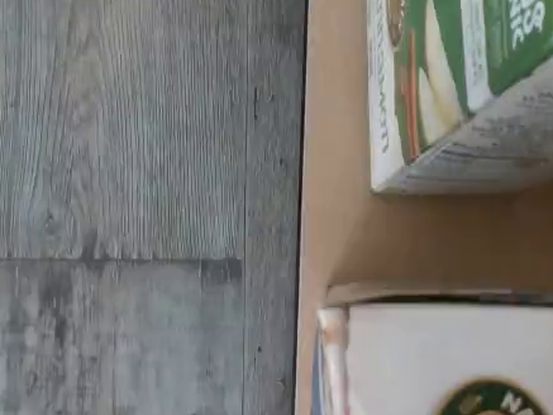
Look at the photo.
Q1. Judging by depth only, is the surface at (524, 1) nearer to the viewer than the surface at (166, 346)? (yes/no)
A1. Yes.

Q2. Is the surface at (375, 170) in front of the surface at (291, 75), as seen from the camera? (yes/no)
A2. Yes.

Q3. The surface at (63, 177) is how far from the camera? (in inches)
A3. 16 in.

